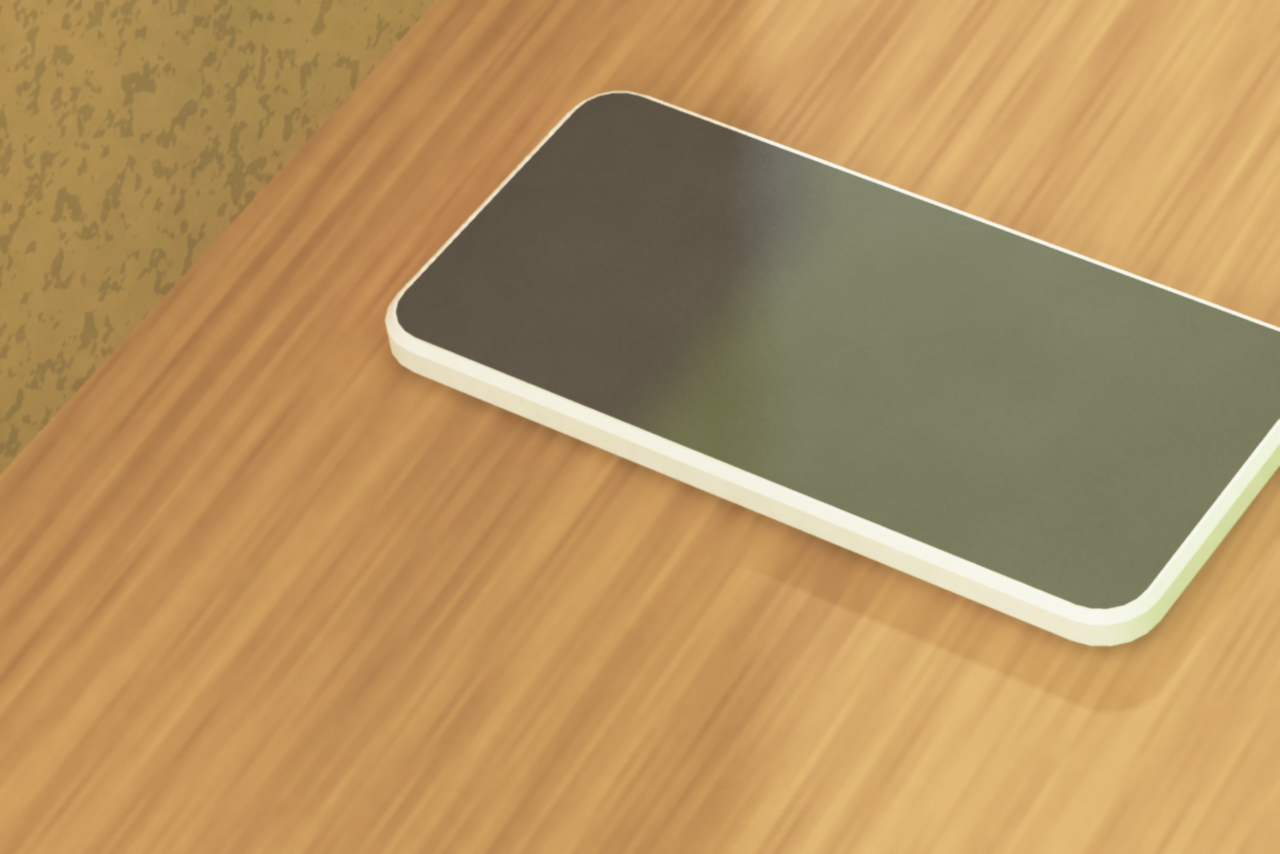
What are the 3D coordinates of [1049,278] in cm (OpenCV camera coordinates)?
(7.0, -2.5, 87.8)

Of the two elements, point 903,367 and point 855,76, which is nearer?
point 903,367

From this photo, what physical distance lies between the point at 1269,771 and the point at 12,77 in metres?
0.235

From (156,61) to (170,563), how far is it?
0.290ft

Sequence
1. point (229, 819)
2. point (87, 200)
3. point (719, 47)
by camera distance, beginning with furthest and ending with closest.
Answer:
point (719, 47) > point (87, 200) > point (229, 819)

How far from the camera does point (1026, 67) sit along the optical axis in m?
0.929

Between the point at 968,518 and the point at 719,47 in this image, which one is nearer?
the point at 968,518

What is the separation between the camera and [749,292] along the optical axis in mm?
884

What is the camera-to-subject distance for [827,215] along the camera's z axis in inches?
35.24

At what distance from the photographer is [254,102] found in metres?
0.917

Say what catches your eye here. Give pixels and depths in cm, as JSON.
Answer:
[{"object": "phone", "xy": [857, 364], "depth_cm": 86.8}]

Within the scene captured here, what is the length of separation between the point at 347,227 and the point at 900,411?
118mm

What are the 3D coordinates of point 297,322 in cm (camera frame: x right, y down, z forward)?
(-6.0, -1.8, 90.3)

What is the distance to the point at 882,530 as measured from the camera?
2.759ft

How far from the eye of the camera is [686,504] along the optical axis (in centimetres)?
86.1

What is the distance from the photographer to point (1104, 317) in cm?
87.0

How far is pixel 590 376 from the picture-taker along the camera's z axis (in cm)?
87.3

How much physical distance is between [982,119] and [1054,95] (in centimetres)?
1.4
